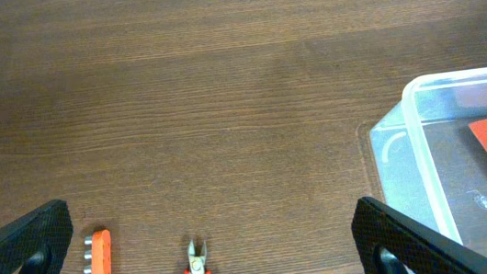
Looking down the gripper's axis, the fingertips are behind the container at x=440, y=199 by 7.4 cm.
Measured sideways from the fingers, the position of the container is 14.6 cm to the right.
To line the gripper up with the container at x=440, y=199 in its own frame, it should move 14.6 cm to the right and 6.3 cm down.
